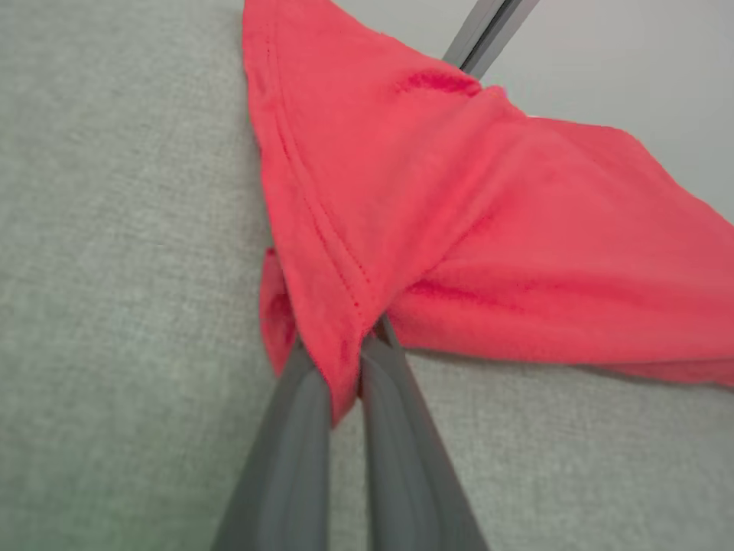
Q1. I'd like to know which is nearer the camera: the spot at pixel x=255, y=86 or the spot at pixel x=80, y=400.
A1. spot at pixel x=80, y=400

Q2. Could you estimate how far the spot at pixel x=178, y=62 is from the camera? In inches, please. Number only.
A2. 6.2

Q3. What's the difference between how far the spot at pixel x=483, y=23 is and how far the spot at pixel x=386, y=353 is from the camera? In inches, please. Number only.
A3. 15.0

